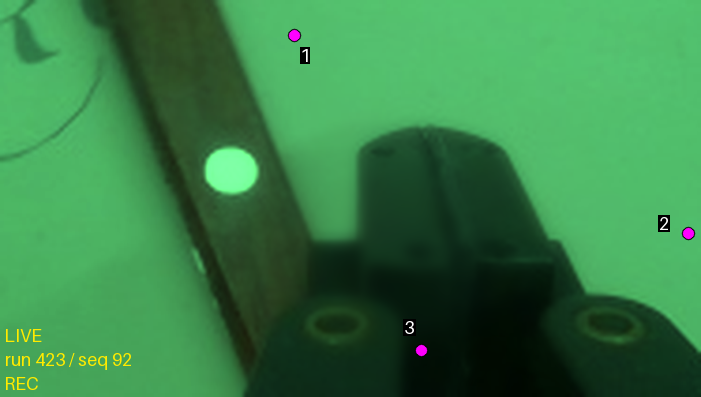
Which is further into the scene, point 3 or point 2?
Point 2
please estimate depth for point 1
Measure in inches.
4.9 in
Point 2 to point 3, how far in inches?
2.6 in
